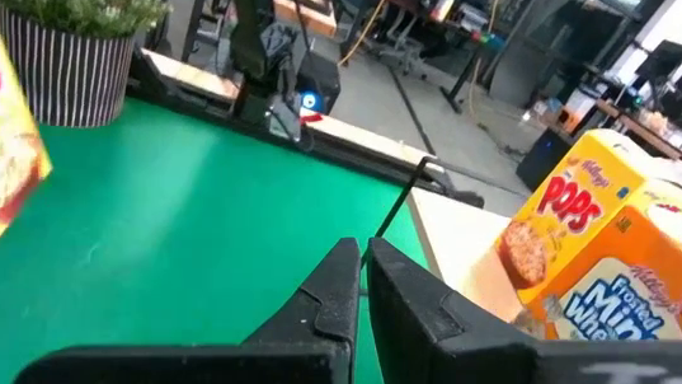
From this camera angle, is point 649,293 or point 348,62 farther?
point 348,62

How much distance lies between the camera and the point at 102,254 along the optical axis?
1.201 feet

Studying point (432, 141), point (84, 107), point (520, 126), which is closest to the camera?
point (84, 107)

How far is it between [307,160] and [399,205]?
0.282 m

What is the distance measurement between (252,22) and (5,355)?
416 mm

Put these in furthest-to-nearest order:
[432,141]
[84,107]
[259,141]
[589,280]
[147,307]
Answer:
[432,141] → [259,141] → [84,107] → [147,307] → [589,280]

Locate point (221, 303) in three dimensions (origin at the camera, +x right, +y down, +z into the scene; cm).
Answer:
(-11.1, 10.3, 37.9)

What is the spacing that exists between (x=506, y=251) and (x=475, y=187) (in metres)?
2.802

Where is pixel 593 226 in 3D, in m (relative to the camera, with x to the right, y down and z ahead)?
(0.165, 0.023, 0.274)

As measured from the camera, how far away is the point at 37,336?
291mm

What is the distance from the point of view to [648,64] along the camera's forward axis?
12.748 ft

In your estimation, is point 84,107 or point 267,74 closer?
point 84,107

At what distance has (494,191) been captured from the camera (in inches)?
122.42

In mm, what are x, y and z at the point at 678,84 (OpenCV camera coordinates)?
(2848, -906, 3524)

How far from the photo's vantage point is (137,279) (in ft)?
1.188

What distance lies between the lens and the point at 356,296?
7.4 cm

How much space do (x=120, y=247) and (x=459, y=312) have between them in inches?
15.27

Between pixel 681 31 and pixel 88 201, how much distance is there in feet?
17.798

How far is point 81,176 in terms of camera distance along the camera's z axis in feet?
1.406

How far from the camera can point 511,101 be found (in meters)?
4.850

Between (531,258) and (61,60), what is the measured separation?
496mm

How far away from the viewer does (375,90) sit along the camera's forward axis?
387.6 centimetres

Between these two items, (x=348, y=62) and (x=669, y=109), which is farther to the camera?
(x=348, y=62)
